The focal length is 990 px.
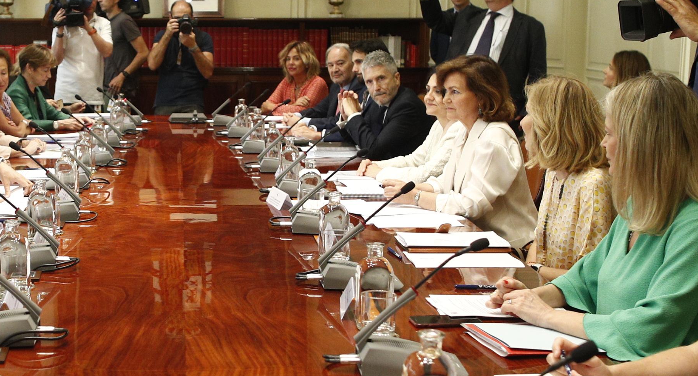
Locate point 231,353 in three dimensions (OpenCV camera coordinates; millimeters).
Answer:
(-219, 307, 1844)

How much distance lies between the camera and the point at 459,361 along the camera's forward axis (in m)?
1.86

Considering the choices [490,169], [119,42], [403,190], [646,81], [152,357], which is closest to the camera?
[152,357]

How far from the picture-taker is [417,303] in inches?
88.2

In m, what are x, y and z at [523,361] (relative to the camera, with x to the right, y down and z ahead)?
(0.31, 0.32, 1.89)

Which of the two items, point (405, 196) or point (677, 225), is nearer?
point (677, 225)

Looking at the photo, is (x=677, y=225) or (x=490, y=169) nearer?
(x=677, y=225)

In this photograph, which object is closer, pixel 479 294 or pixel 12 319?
pixel 12 319

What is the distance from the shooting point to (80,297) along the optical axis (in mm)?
2165

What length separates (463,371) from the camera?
68.4 inches

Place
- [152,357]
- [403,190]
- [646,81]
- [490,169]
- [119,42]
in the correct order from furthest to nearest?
1. [119,42]
2. [490,169]
3. [403,190]
4. [646,81]
5. [152,357]

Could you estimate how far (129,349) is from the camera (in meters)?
1.84

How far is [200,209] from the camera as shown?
3.22 meters

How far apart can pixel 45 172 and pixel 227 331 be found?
1.80 m

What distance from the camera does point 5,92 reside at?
5396 millimetres

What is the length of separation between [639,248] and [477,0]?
228 inches

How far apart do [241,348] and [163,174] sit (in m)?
2.19

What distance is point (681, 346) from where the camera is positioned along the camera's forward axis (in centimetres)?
193

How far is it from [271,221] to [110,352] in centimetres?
124

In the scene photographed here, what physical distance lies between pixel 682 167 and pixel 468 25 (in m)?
4.77

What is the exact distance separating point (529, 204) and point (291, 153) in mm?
914

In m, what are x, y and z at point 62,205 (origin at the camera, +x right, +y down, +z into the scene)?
(-0.88, 0.06, 2.96)

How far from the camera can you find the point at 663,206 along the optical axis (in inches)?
81.3
